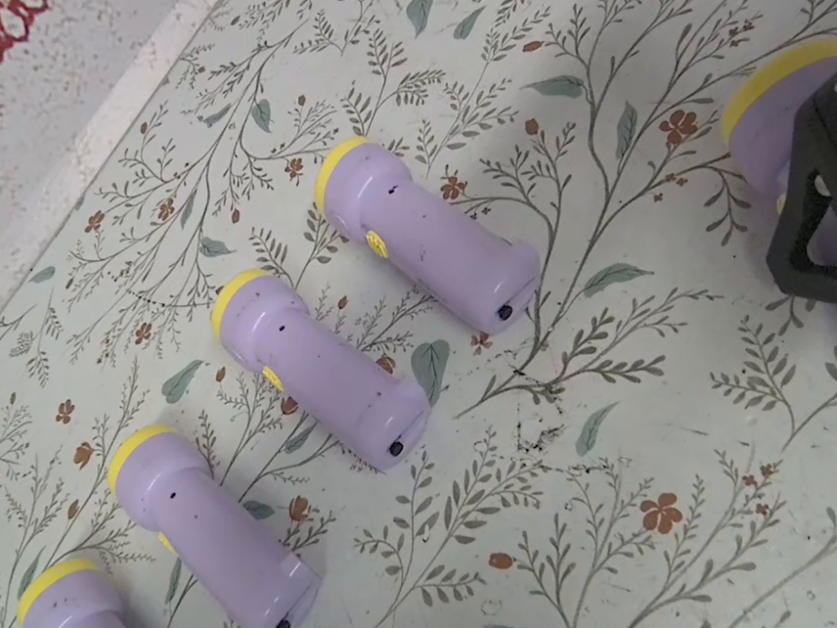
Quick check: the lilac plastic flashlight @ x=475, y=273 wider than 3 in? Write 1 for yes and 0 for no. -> 0
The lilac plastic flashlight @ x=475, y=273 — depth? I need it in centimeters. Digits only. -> 28
